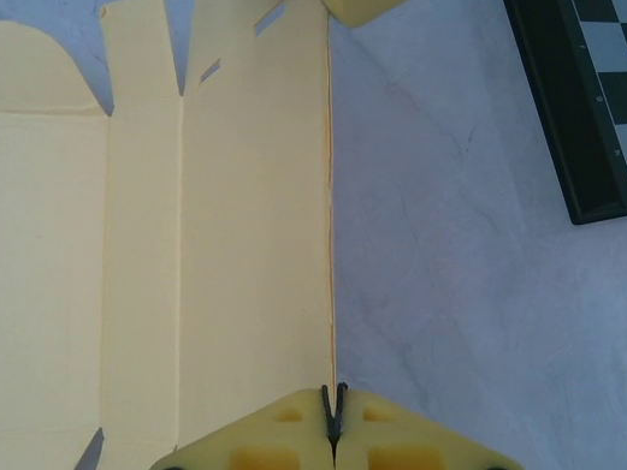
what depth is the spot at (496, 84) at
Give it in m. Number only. 0.345
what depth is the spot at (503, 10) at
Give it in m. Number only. 0.366
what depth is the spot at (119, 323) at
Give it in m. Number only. 0.219
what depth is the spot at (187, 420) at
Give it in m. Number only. 0.199
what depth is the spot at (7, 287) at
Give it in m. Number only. 0.216
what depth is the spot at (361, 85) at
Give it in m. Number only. 0.310
